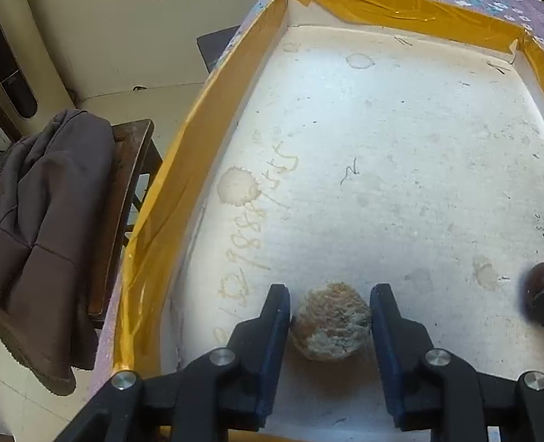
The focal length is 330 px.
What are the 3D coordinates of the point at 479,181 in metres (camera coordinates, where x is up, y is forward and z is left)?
(0.022, 0.160, -0.116)

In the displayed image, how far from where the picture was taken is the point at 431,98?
20.1cm

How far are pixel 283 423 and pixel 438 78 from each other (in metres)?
0.246

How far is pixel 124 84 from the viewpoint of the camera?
1605 mm

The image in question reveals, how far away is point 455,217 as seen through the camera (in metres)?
0.150

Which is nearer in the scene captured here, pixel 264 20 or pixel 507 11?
pixel 264 20

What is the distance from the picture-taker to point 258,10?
31.9 cm

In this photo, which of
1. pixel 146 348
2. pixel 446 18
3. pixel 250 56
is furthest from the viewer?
pixel 446 18

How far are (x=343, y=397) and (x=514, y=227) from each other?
0.123m

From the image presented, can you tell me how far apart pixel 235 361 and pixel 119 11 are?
1674 mm

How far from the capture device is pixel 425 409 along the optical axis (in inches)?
2.44

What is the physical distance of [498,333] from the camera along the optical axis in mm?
115

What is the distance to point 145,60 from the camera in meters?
1.462

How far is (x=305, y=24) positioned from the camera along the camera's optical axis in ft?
0.869

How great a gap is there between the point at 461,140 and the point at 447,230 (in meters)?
0.072

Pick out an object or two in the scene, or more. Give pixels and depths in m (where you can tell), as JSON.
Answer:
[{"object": "wooden chair", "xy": [128, 181], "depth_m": 0.576}, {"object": "grey jacket", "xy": [30, 225]}, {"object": "rough tan ball", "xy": [332, 320], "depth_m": 0.111}]

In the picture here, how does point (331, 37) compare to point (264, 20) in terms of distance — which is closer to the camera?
point (264, 20)

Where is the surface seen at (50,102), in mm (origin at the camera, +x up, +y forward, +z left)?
(580, 1367, 1176)
